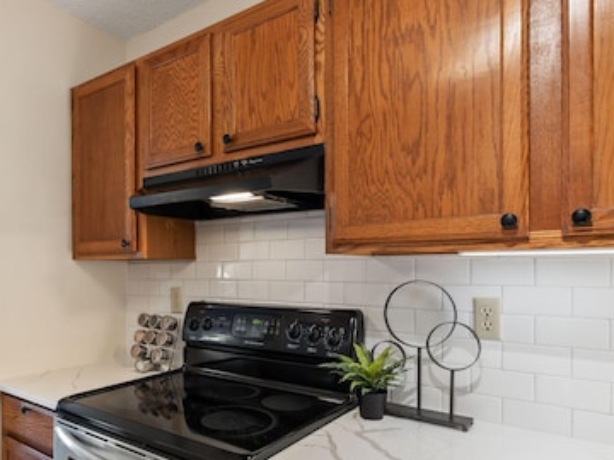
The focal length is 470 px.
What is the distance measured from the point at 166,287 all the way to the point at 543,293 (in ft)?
4.95

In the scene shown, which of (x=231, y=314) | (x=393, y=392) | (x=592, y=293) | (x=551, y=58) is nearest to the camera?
(x=551, y=58)

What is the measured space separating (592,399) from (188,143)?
4.62 ft

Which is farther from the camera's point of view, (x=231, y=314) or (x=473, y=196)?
(x=231, y=314)

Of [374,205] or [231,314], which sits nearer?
[374,205]

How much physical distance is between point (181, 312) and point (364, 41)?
52.3 inches

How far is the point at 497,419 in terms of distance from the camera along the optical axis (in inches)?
53.5

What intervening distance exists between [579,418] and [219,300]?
128 centimetres

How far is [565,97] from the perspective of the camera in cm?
106

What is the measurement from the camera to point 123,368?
6.37ft

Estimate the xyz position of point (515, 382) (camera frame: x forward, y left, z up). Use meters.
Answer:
(1.35, -0.57, -0.43)

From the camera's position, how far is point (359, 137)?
130cm

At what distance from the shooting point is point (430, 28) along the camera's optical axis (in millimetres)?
1230

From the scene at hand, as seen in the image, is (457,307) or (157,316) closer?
(457,307)

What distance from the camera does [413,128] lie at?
4.00 ft

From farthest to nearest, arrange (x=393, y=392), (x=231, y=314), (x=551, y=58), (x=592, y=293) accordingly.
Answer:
(x=231, y=314)
(x=393, y=392)
(x=592, y=293)
(x=551, y=58)

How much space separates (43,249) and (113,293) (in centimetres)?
42

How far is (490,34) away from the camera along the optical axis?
1153 mm

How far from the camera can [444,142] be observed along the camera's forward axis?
1.18 m

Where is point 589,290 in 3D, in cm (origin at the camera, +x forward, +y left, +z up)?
(128, -71, -16)

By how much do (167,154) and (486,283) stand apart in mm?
1139

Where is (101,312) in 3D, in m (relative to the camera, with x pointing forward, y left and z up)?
(2.10, 0.99, -0.40)

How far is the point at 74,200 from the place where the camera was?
1.99 metres
